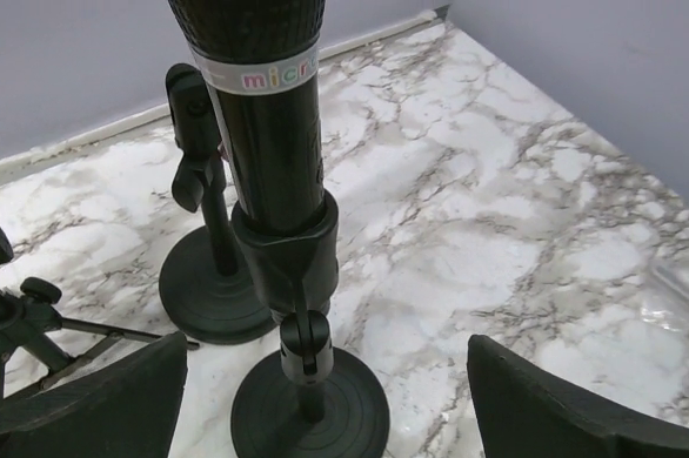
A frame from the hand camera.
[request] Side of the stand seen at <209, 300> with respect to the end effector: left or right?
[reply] left
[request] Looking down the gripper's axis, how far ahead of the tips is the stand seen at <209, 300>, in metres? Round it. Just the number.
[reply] 0.14
